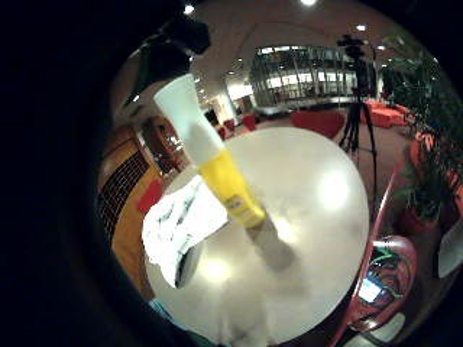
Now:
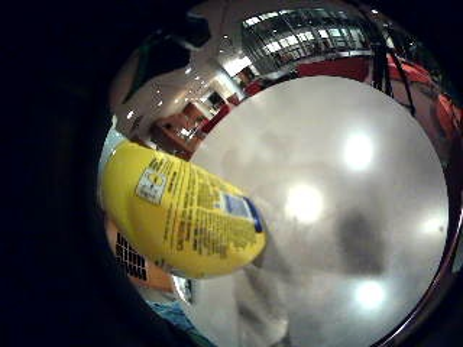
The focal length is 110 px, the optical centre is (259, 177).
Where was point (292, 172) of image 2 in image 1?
[280, 182]
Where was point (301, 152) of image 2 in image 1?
[285, 173]
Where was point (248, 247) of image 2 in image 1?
[258, 211]
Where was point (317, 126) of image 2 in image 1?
[295, 161]
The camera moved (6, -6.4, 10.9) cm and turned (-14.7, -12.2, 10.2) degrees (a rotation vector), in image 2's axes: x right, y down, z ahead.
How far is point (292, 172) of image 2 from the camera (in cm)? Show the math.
In image 1: (280, 182)
Lens distortion: small
With the camera's turn undone = (280, 182) rotated by (14.7, 12.2, -10.2) degrees = (305, 146)
Shift in y = 146 - 172 = -26 px
Pixels from centre = 146 - 177 = -31 px
Depth = (focal length * move down - pixels from centre * move ahead) / shift = (110 * (-6.4) - (-31) * 10.9) / (-26) = (-704 - (-337.9)) / (-26) = -366.1 / (-26) = 14.1 cm
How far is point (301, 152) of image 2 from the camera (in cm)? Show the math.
In image 1: (285, 173)
Lens distortion: small
With the camera's turn undone = (285, 173) rotated by (14.7, 12.2, -10.2) degrees = (310, 135)
Shift in y = 135 - 152 = -17 px
Pixels from centre = 135 - 177 = -42 px
Depth = (focal length * move down - pixels from centre * move ahead) / shift = (110 * (-6.4) - (-42) * 10.9) / (-17) = (-704 - (-457.8)) / (-17) = -246.2 / (-17) = 14.5 cm
